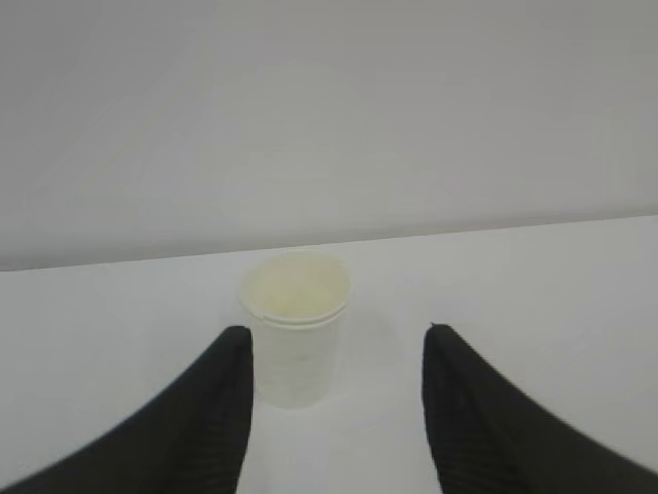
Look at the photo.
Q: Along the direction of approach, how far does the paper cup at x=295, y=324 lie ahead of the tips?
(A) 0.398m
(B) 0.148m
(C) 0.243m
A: B
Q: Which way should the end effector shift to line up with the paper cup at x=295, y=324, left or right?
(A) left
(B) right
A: A
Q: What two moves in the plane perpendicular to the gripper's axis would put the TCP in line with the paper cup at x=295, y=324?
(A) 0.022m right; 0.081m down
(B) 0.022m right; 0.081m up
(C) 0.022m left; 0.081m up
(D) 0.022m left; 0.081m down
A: D
